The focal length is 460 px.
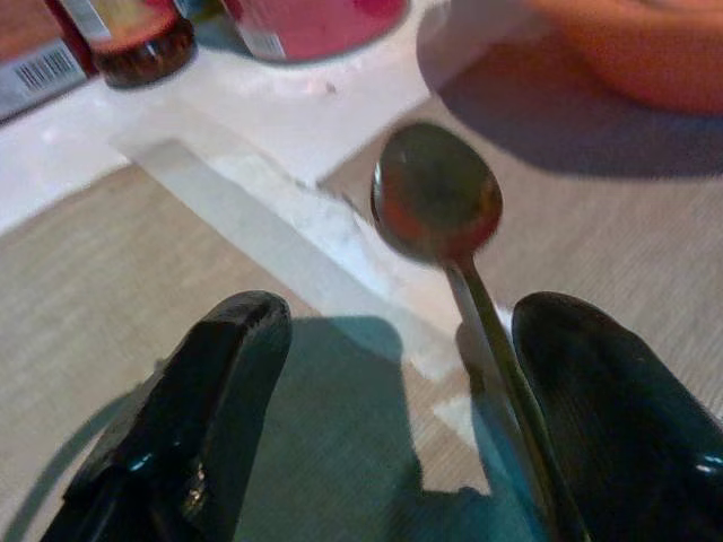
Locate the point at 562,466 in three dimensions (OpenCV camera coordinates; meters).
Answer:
(0.036, 0.035, 0.083)

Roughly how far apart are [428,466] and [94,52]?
0.955ft

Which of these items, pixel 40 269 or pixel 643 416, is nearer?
pixel 643 416

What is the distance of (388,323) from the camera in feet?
0.453

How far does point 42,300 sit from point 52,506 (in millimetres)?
83

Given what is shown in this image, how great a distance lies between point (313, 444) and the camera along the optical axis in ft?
0.395

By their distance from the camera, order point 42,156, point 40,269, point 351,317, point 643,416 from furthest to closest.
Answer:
1. point 42,156
2. point 40,269
3. point 351,317
4. point 643,416

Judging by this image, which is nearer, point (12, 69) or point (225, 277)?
point (225, 277)

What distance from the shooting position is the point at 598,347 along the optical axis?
74 mm

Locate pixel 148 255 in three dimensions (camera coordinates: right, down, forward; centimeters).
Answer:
(-8.5, -0.7, 17.8)

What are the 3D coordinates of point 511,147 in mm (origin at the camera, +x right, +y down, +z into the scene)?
(54, -47, 171)

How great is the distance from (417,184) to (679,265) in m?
0.084

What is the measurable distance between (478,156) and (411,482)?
110mm

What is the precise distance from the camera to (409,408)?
0.396 ft

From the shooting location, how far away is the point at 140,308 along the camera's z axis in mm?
162

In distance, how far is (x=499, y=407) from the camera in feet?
0.382

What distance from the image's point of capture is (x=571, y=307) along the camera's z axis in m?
0.088

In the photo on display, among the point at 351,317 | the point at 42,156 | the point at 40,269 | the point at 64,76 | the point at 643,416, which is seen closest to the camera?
the point at 643,416

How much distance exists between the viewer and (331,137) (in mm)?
204

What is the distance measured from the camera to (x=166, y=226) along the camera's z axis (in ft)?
0.614

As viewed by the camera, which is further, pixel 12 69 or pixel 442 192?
pixel 12 69

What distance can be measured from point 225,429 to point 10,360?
141mm
